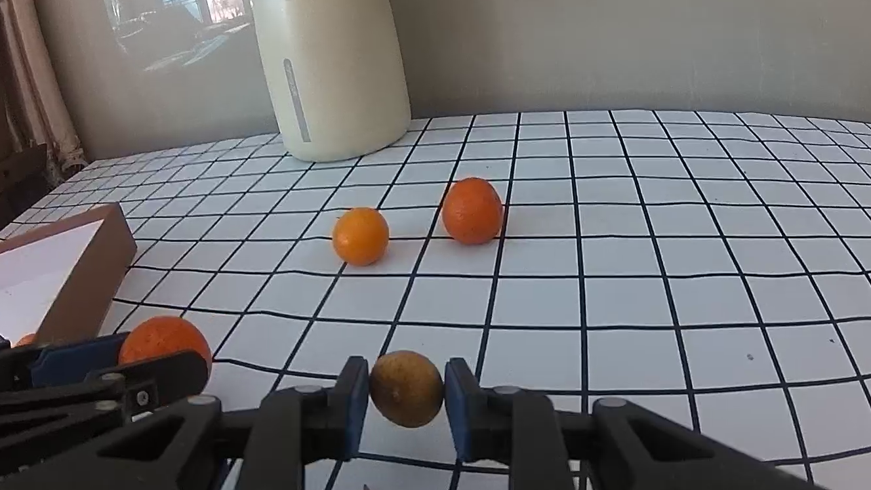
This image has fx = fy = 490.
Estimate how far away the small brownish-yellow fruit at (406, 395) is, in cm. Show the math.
True size ≈ 2.2 cm
Edges: (406, 350), (406, 428)
Size in pixels = 428 - 350 = 78 px
Depth = focal length * true size / size in pixels = 490 * 2.2 / 78 = 13.8 cm
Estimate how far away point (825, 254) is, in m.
0.214
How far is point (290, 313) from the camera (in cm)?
26.6
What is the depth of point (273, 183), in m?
0.429
